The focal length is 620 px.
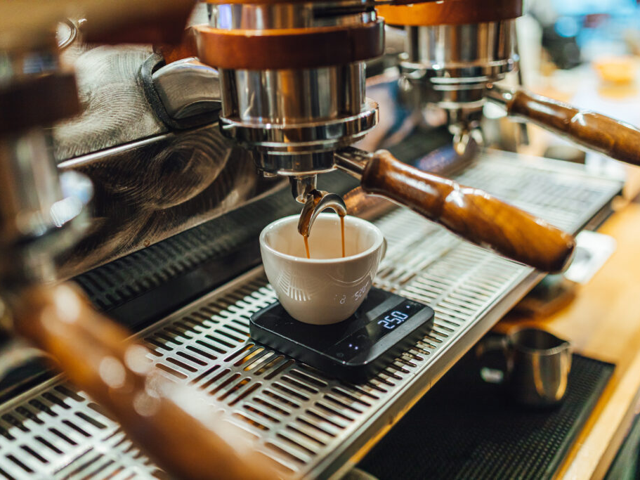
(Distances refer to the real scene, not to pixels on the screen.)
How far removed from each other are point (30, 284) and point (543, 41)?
8.64 ft

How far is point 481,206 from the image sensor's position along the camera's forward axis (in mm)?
367

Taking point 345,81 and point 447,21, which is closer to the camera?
point 345,81

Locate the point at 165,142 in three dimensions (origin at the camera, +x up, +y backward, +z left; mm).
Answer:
(83, -524, 132)

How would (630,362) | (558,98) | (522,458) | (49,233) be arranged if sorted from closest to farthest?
(49,233) < (522,458) < (630,362) < (558,98)

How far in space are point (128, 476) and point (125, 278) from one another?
184mm

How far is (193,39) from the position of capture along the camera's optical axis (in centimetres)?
46

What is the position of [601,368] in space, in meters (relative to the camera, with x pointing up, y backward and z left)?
(-0.17, -0.81, -0.37)

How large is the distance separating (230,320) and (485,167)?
20.7 inches

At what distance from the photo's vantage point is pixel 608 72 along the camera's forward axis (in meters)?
2.01

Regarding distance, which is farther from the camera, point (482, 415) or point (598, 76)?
point (598, 76)

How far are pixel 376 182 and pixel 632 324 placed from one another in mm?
681

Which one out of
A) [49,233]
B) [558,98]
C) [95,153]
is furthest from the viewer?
[558,98]

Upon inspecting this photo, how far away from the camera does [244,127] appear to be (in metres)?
0.41

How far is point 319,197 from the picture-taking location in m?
0.46

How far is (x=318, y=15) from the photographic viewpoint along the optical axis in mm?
376

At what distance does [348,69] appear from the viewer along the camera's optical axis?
1.33ft

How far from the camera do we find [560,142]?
5.11 ft

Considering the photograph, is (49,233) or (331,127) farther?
(331,127)

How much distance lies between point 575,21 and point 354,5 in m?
2.68

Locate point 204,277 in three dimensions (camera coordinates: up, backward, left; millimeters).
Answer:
(-36, -599, 113)

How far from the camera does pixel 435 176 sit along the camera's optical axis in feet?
1.28

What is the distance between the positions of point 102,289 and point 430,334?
0.91 ft
